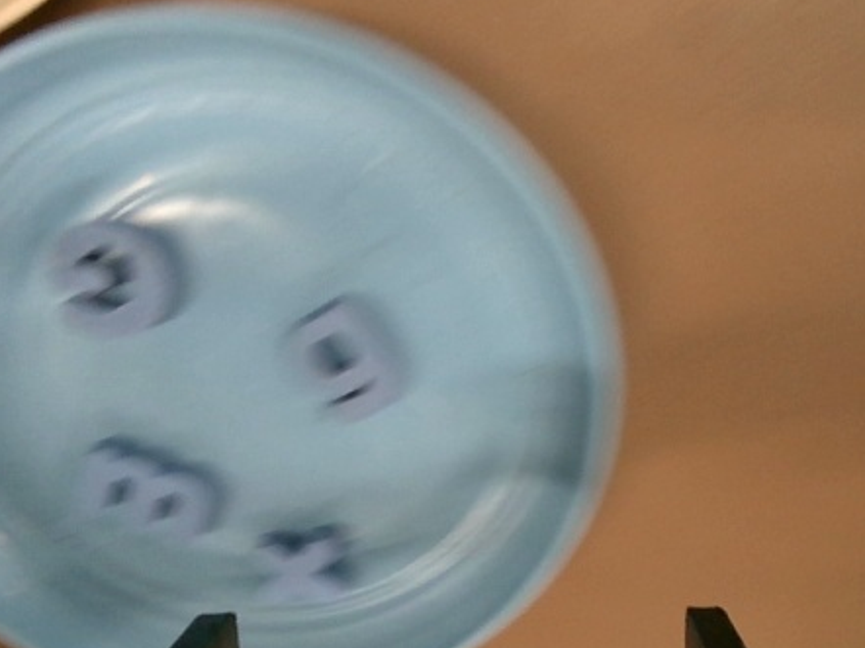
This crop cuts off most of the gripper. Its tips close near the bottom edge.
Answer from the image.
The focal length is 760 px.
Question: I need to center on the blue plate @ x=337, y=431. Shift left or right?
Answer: left

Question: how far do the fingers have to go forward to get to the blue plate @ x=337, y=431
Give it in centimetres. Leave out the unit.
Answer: 6.8

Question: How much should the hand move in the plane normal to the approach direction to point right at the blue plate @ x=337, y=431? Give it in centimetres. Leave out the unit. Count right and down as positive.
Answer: [-4.1, -2.7]

